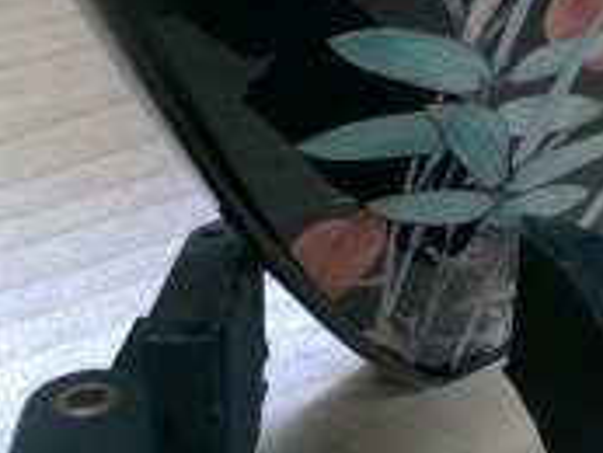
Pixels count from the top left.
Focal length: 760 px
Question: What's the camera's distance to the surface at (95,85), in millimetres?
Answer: 155 millimetres

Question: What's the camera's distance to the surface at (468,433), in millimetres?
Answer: 126 millimetres

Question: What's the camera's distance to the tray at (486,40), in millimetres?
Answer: 81 millimetres

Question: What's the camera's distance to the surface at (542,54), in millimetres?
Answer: 89 millimetres

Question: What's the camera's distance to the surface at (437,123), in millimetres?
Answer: 75 millimetres

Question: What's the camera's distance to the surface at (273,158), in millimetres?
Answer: 68 millimetres

